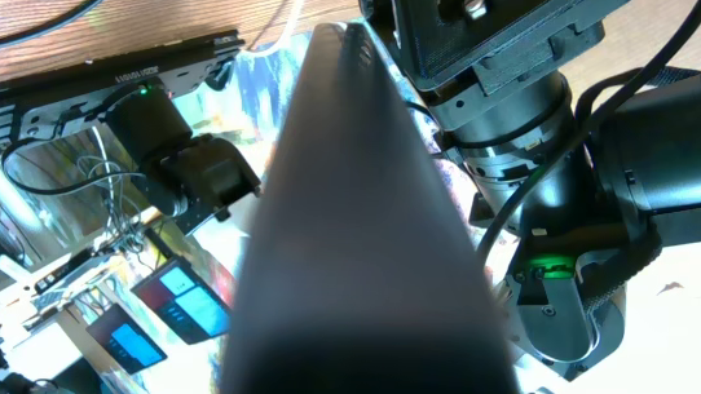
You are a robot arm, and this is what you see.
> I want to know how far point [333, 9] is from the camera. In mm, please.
636 millimetres from the camera.
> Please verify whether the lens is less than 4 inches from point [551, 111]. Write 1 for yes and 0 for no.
0
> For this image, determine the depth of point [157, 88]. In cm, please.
It's about 40.1 centimetres away.
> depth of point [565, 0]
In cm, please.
I'd say 12.1 centimetres.
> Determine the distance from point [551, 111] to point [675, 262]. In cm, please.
My estimate is 73.9 centimetres.
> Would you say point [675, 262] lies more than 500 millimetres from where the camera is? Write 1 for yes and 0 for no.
1
